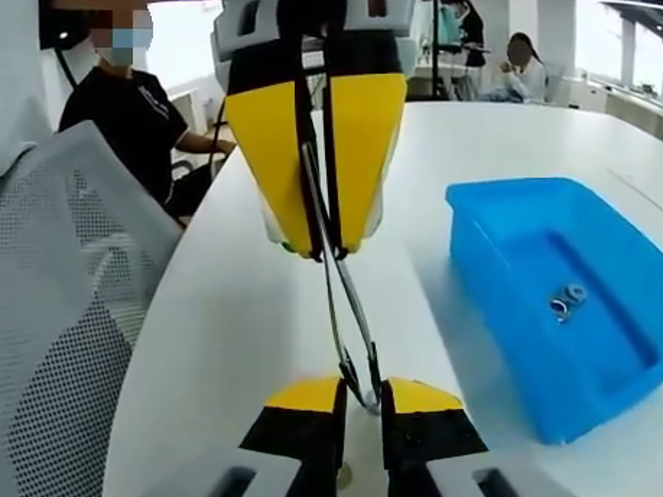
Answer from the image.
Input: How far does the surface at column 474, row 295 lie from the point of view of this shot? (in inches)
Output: 6.8 inches.
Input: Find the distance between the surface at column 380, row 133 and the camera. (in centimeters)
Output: 7.0 centimeters.
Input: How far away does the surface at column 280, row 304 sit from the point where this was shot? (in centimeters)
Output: 19.6 centimeters.
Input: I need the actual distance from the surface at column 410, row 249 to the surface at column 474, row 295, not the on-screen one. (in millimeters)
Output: 65 millimeters.
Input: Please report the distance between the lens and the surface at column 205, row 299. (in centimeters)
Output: 20.7 centimeters.
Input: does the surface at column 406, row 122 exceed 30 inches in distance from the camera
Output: No.
